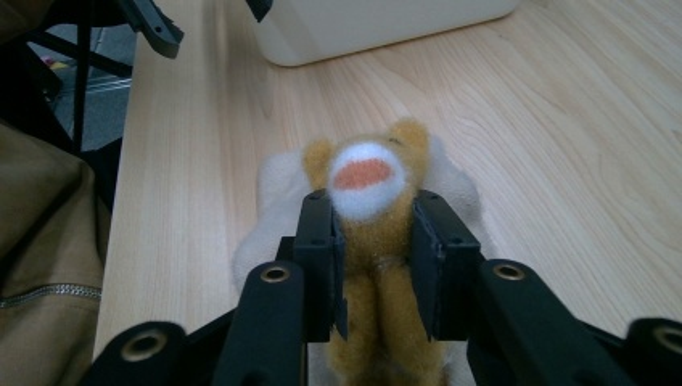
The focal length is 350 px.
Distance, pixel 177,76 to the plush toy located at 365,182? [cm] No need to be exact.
Approx. 32 cm.
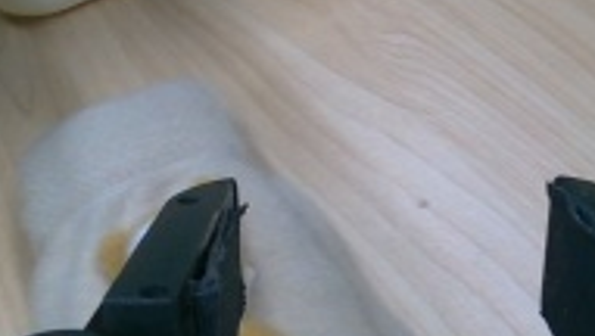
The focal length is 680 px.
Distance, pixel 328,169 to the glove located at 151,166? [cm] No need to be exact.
Approx. 7 cm.
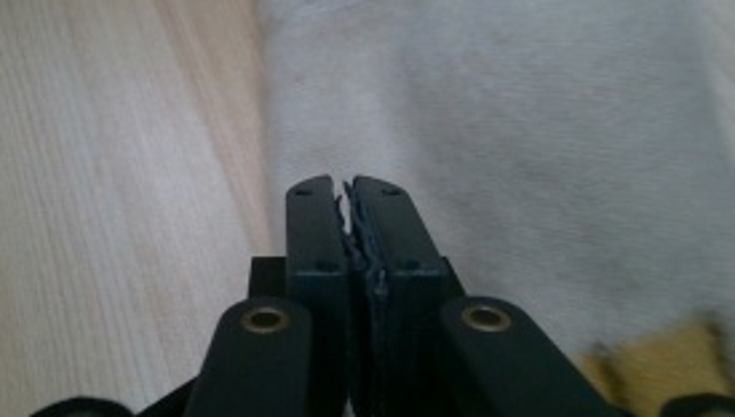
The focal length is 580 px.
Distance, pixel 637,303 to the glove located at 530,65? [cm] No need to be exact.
Approx. 5 cm.
